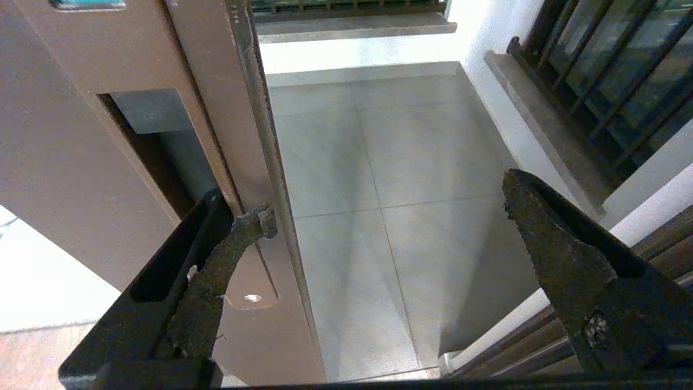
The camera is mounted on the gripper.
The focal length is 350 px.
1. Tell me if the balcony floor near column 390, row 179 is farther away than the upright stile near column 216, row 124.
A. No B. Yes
B.
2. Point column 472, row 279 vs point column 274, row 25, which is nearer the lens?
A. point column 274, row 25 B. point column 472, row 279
B.
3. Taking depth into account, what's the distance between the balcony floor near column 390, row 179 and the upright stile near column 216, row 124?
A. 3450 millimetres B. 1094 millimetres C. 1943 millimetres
B.
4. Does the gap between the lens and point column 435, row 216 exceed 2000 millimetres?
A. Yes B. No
B.
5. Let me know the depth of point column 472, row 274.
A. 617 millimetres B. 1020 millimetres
B.
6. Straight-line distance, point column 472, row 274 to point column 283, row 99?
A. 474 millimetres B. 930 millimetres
B.
